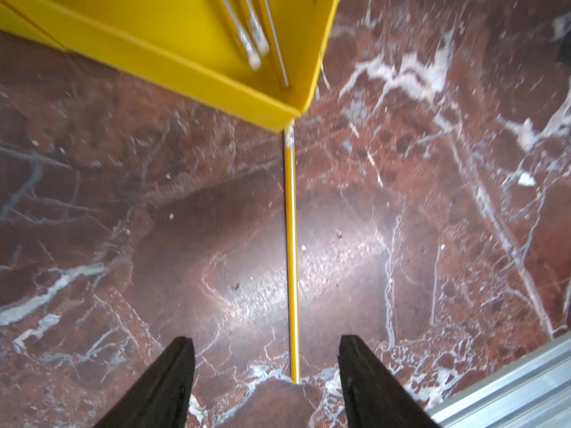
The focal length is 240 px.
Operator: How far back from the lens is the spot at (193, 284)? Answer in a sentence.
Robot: From where the picture was taken, the spot at (193, 284) is about 6.7 in away.
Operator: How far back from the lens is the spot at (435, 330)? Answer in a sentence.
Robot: From where the picture was taken, the spot at (435, 330) is about 8.6 in away.
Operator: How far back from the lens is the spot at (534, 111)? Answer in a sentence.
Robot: From where the picture was taken, the spot at (534, 111) is about 8.2 in away.
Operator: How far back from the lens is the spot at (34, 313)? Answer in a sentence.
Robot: From where the picture was taken, the spot at (34, 313) is about 5.9 in away.
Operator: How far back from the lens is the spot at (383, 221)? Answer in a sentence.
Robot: From where the picture was taken, the spot at (383, 221) is about 7.7 in away.
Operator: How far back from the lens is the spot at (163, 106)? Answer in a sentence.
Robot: From where the picture was taken, the spot at (163, 106) is about 5.9 in away.
